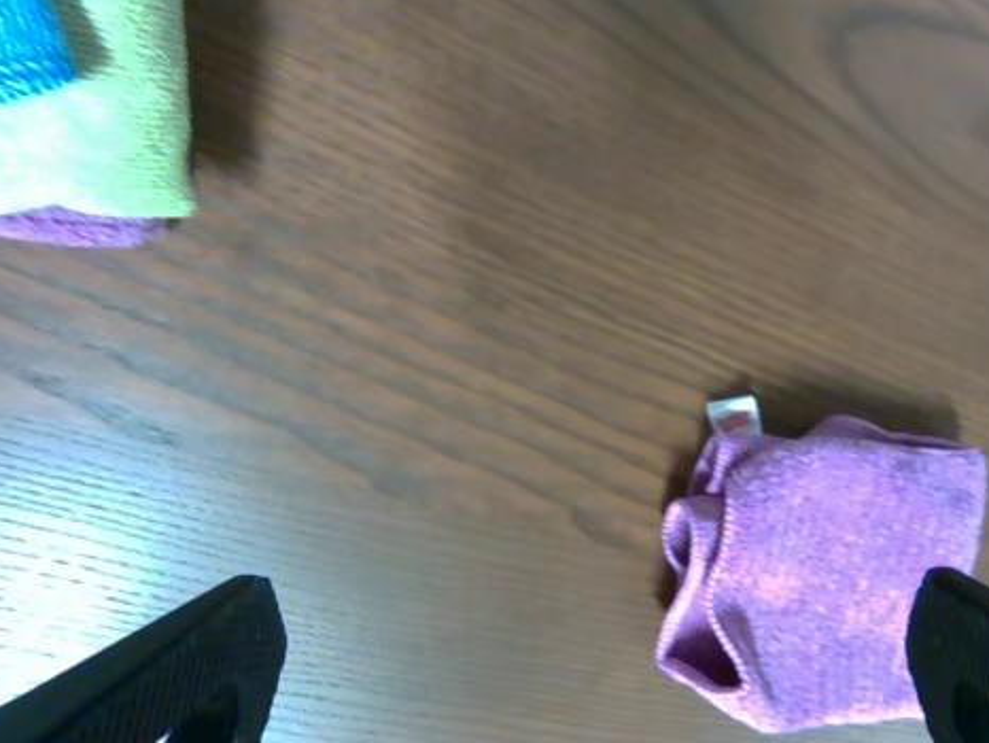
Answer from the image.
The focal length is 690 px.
<question>Starting from the current fingertip position, how should the arm move in the gripper frame to reach the magenta-pink cloth at pixel (56, 226)?</question>
<answer>15 centimeters left; 2 centimeters up; 12 centimeters forward.</answer>
<question>How far into the scene is the small white tag at pixel (735, 415), counting from the camera?</question>
<answer>29 centimeters.</answer>
<question>How much lateral travel brings the tool tip in line with the small white tag at pixel (735, 415)?</question>
<answer>7 centimeters right.</answer>
